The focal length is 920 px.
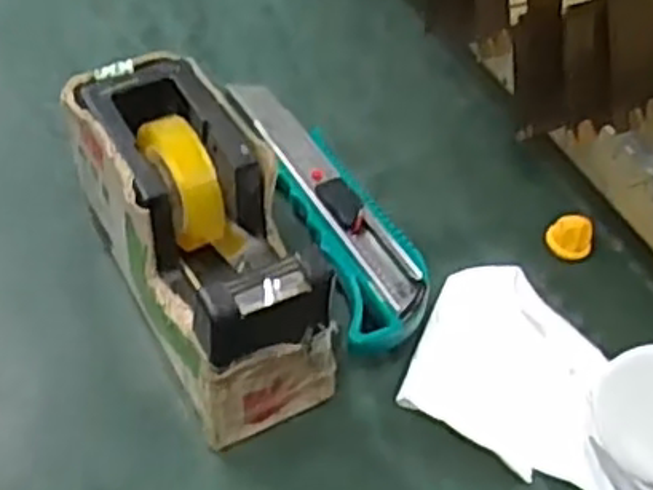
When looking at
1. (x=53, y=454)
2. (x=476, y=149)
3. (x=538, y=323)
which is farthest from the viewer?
(x=476, y=149)

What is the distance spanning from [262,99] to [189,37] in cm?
6.9

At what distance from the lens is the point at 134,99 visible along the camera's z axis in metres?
0.36

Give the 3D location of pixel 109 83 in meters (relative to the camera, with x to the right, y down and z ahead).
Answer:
(-0.085, -0.063, 0.361)

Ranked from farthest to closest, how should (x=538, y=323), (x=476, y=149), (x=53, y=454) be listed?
(x=476, y=149) → (x=538, y=323) → (x=53, y=454)

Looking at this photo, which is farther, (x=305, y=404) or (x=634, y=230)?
(x=634, y=230)

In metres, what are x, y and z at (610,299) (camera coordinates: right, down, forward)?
(0.128, 0.025, 0.421)

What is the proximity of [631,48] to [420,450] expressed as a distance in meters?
0.24

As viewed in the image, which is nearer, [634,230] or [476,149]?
[634,230]

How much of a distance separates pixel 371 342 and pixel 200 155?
99 mm

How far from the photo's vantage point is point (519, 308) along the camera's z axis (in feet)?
1.30

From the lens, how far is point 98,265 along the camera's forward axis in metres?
0.40

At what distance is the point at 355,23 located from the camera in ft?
1.73

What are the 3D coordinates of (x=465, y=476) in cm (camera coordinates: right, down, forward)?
(5.3, 8.8, 34.9)

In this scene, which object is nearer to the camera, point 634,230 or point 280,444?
point 280,444

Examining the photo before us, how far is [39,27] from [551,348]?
0.31m

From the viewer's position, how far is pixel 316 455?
0.35 meters

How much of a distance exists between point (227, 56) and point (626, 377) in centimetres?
26.7

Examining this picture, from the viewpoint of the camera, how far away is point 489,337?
384 millimetres

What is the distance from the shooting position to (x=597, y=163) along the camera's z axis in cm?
42.8

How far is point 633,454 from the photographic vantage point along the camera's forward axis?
35.6 centimetres

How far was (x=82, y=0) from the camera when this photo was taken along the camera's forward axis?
50.5 centimetres

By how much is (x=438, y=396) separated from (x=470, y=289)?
55 millimetres
